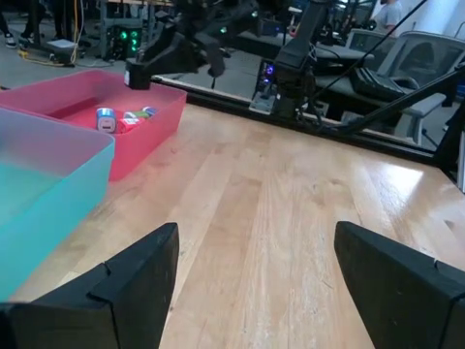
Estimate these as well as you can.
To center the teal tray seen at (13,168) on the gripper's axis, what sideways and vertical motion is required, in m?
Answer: left by 0.273 metres / down by 0.063 metres
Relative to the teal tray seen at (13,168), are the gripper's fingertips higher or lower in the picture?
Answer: lower
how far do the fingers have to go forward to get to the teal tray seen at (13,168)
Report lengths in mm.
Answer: 265 millimetres
